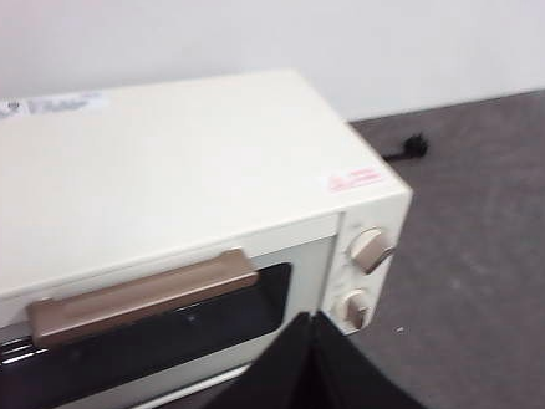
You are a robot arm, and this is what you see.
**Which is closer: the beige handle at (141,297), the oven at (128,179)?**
beige handle

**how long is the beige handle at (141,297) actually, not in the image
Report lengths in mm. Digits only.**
132

